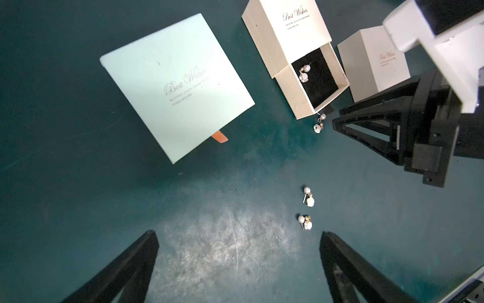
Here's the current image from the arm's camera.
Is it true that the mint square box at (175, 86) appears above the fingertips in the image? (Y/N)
Y
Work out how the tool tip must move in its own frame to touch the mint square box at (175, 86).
52 millimeters left, 68 millimeters up, 79 millimeters forward
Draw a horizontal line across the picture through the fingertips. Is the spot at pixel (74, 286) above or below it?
below
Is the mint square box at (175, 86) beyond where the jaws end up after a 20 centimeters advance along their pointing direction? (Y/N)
N
